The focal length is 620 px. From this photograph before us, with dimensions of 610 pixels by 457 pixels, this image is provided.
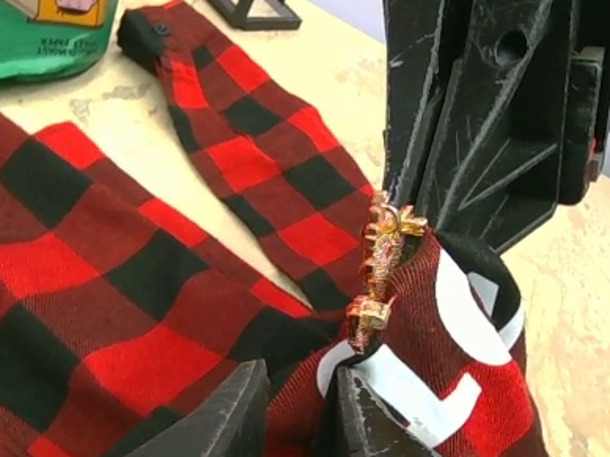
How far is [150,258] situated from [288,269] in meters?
0.095

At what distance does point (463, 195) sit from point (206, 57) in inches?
13.23

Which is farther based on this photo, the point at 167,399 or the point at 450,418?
the point at 167,399

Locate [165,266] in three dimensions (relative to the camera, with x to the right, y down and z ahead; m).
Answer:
(-0.066, 0.018, 0.294)

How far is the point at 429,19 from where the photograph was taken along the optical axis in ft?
0.573

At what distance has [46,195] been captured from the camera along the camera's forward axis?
1.003 ft

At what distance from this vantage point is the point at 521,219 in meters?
0.199

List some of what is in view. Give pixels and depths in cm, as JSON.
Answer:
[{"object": "brooch", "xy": [381, 274], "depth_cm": 14.4}]

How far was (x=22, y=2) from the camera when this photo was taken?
1.171 ft

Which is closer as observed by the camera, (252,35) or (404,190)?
(404,190)

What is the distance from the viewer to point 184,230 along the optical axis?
35.5 centimetres

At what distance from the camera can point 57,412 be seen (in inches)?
9.87

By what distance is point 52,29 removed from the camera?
0.376 m

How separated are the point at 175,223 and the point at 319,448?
9.48 inches

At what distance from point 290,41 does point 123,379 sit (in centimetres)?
40.1

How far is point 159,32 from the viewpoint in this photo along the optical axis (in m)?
0.438

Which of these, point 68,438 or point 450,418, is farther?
point 68,438

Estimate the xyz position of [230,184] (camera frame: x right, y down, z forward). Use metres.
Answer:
(-0.047, -0.028, 0.400)
